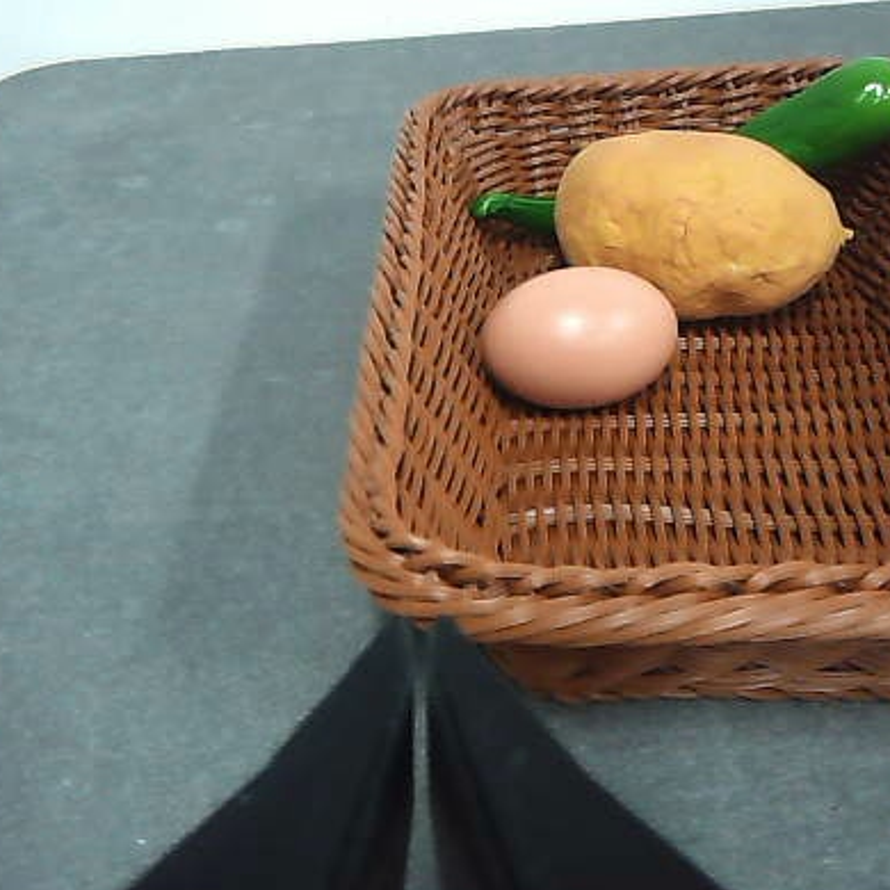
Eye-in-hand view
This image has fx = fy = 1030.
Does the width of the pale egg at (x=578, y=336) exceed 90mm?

Nope

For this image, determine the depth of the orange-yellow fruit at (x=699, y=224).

32.6cm

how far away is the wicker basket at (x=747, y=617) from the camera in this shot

19.1cm

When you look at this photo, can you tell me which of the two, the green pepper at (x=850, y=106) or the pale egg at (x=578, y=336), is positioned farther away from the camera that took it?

The green pepper

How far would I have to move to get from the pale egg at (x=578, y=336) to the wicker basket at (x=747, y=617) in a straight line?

12.8cm

